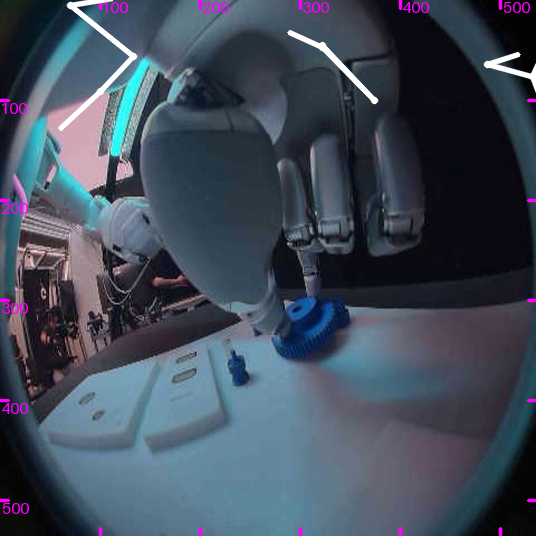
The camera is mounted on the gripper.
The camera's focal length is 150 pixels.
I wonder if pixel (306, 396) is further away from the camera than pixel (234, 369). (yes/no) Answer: No
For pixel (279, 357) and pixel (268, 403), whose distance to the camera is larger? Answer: Pixel (279, 357)
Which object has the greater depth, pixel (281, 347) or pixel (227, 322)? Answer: Pixel (227, 322)
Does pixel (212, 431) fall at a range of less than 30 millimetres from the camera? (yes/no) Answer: No
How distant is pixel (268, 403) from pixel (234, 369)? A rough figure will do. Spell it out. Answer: Thirty-four millimetres
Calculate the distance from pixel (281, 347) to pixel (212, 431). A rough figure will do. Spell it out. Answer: Seventy-six millimetres
